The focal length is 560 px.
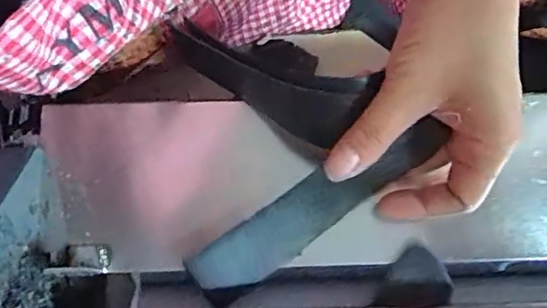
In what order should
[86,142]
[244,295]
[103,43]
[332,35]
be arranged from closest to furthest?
1. [103,43]
2. [244,295]
3. [86,142]
4. [332,35]

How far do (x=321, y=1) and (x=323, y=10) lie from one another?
1.6 centimetres

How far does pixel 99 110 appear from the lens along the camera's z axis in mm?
369

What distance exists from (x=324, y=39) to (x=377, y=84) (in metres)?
0.30

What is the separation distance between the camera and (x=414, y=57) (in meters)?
0.27

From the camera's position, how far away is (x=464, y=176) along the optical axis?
288 mm

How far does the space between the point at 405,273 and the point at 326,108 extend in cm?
10.4

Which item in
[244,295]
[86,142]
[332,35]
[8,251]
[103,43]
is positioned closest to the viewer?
[103,43]

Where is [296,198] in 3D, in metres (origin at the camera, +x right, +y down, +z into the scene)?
(0.013, 0.025, 0.317)

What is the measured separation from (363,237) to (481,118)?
10.0 cm

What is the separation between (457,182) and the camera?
0.958 feet

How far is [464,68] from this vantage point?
26.1cm

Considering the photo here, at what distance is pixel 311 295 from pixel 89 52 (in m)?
0.18

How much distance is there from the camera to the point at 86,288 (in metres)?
0.37

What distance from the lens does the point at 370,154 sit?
28.5cm

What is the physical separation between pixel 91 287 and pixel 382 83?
231 millimetres

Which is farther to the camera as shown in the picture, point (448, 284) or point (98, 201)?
point (98, 201)

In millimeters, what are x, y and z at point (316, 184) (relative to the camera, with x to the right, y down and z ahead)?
(24, 17, 317)

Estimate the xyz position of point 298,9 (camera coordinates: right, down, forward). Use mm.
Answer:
(23, -132, 514)

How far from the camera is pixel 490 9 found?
25.6 cm

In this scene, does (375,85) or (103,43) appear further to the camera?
(375,85)

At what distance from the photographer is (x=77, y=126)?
371mm

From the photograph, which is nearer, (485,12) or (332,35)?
(485,12)
